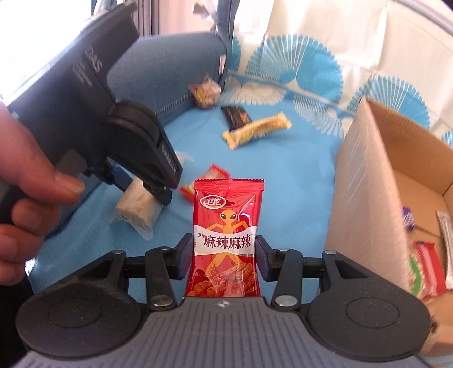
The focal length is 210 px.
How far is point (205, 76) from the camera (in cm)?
46.0
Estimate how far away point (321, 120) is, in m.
0.466
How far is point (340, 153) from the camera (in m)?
0.331
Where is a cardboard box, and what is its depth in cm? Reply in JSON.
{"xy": [403, 169], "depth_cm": 29.9}
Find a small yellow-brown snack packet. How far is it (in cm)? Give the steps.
Pixel: (258, 128)
Endpoints: (253, 121), (259, 138)
Size in the image = √((259 - 253)² + (138 - 121)²) = 18 px
Real size ≈ 3.2 cm
Depth = focal length · real size / size in the image = 210 · 3.2 / 18 = 37.3 cm
